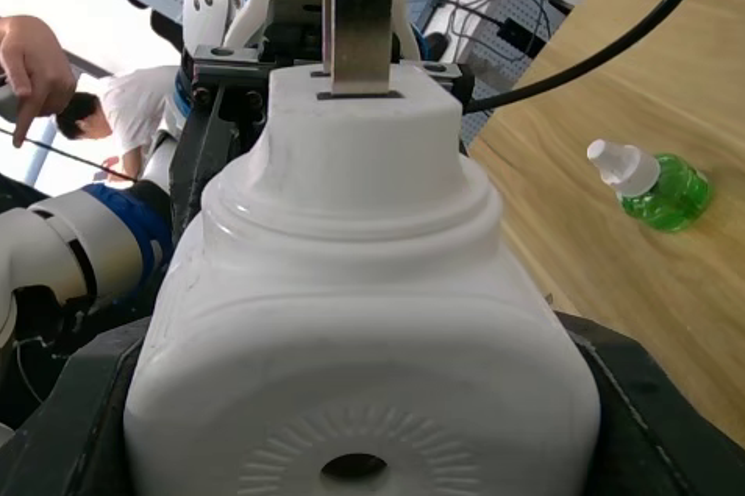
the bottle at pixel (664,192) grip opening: 4 centimeters.
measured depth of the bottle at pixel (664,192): 39 centimeters.
